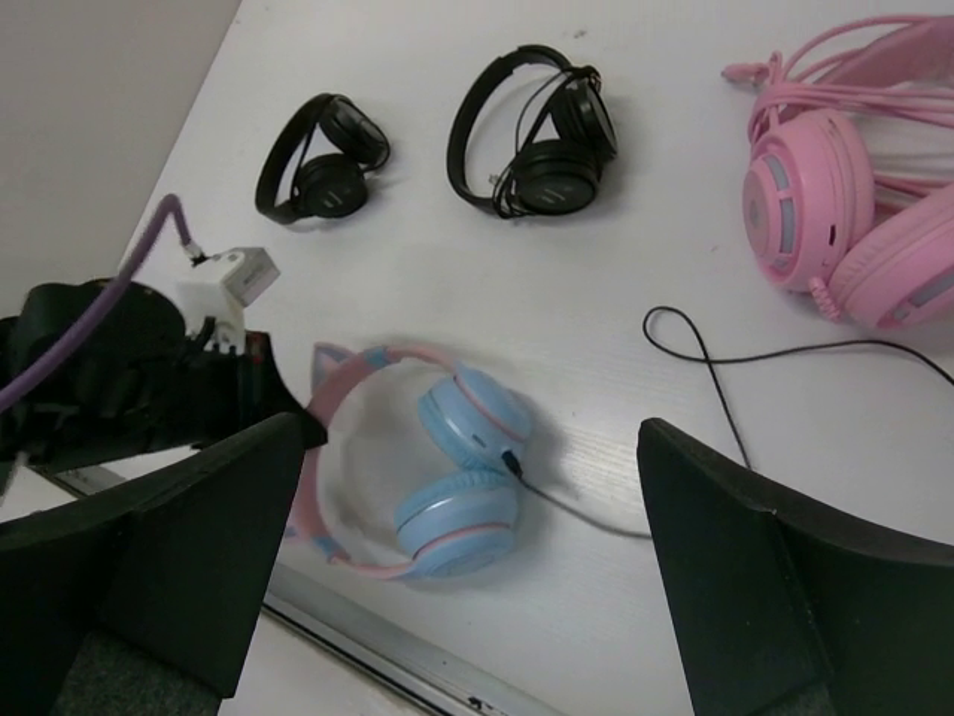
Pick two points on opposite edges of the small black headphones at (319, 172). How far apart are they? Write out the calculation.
True size: about 13.1 cm
Edge pixels: (294, 221), (354, 106)
Apparent size = sqrt((354 - 294)^2 + (221 - 106)^2) = 130 px
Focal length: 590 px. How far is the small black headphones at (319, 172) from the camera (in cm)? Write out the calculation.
Distance = focal length * true size / apparent size = 590 * 13.1 / 130 = 59.5 cm
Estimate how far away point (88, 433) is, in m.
0.322
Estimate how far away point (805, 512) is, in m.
0.085
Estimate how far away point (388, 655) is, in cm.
45.1
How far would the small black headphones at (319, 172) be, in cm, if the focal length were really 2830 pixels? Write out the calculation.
Distance = focal length * true size / apparent size = 2830 * 13.1 / 130 = 285.2 cm
